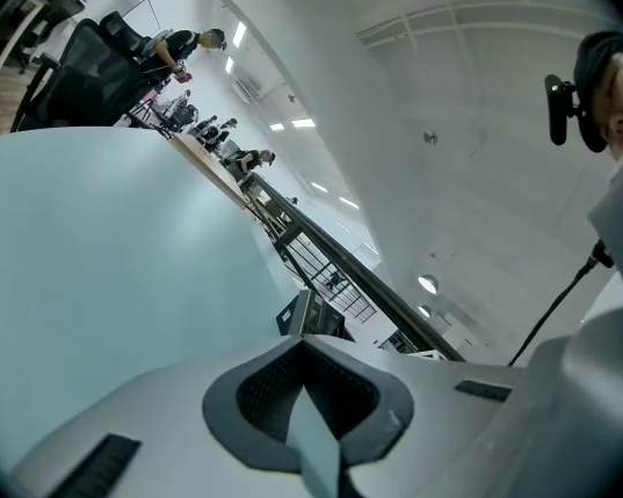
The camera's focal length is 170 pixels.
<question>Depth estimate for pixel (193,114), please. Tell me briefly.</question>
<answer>The camera is 3104 mm from pixel (193,114).</answer>
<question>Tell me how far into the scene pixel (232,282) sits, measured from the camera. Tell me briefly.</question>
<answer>I'd say 338 mm.</answer>
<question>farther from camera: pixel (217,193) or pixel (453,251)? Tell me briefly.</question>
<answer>I'd go with pixel (453,251).</answer>
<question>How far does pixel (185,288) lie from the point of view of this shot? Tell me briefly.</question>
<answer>The camera is 211 mm from pixel (185,288).</answer>
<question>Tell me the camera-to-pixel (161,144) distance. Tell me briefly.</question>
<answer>I'd say 504 mm.</answer>
